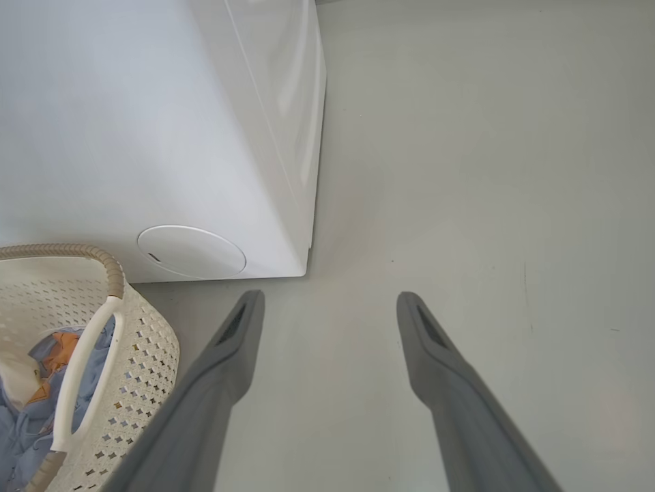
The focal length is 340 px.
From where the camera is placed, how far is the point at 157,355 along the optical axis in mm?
305

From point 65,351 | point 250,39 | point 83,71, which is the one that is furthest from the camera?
point 65,351

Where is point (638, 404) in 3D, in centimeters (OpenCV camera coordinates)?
(26.4, 13.5, 27.5)

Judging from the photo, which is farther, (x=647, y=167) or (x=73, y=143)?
(x=647, y=167)

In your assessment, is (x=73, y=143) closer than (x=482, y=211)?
Yes

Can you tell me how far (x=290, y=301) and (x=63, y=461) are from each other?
23.5cm

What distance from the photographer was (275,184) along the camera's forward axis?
0.285 meters

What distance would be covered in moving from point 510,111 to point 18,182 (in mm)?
584

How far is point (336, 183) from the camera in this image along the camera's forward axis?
46.3cm

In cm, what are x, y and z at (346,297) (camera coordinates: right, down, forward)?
(2.2, 5.8, 37.6)

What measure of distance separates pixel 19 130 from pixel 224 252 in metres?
0.197

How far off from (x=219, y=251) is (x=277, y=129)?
157 mm

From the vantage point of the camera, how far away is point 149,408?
289mm

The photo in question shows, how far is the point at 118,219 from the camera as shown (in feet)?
1.044

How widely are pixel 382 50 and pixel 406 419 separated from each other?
0.605m

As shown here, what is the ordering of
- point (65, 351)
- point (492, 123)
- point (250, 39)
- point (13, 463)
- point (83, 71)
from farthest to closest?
point (492, 123), point (65, 351), point (13, 463), point (250, 39), point (83, 71)

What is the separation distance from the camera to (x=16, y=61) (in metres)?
0.181

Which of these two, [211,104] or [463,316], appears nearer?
[211,104]

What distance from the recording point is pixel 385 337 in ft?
1.135

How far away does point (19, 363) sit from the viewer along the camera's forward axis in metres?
0.352

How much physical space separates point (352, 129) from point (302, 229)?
23.8cm

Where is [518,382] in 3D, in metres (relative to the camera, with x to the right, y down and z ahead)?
(0.173, 0.124, 0.303)

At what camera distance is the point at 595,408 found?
28.1cm
